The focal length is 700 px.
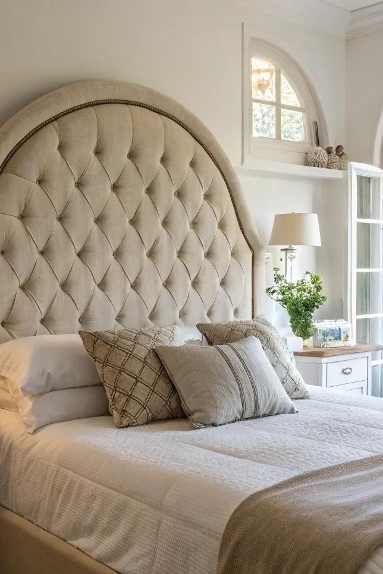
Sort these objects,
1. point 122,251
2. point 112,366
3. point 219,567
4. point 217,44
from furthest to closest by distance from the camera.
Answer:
1. point 217,44
2. point 122,251
3. point 112,366
4. point 219,567

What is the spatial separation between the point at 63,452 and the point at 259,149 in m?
2.63

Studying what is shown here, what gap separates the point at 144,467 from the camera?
208 cm

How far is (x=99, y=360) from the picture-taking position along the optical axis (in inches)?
108

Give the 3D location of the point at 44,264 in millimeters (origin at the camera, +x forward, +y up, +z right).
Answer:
(3121, 102, -654)

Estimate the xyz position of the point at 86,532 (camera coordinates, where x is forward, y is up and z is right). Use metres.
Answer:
(2.14, -0.75, -0.32)

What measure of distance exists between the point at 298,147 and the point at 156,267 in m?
1.63

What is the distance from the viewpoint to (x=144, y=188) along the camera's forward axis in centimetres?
352

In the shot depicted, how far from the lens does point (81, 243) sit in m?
3.26

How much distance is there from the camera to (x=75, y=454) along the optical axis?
2.30 m

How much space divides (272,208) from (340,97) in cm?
106

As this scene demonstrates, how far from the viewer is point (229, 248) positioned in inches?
154

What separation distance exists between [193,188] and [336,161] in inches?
52.9

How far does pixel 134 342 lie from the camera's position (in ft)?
9.22

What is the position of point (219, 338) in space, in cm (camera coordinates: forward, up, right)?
(314, -23, 12)

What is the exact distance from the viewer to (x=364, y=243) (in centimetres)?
470

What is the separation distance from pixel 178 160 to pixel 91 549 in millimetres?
2141

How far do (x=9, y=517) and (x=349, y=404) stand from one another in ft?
4.85

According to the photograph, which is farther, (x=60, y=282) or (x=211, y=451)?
(x=60, y=282)

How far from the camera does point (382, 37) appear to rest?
4663 millimetres

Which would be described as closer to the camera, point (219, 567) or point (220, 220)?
point (219, 567)

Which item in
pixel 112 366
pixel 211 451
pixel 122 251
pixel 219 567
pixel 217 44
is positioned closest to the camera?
pixel 219 567
